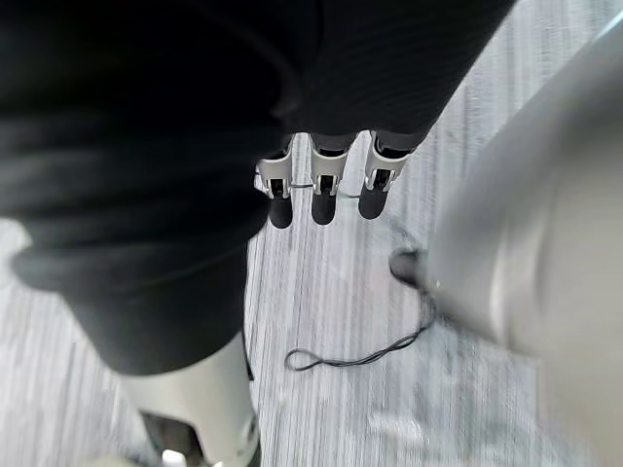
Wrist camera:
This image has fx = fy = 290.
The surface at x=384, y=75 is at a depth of 6 cm.
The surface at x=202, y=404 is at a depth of 6 cm.
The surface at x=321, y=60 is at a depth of 5 cm.
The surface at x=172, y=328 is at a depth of 5 cm.
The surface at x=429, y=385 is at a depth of 51 cm.
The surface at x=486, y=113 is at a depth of 50 cm.
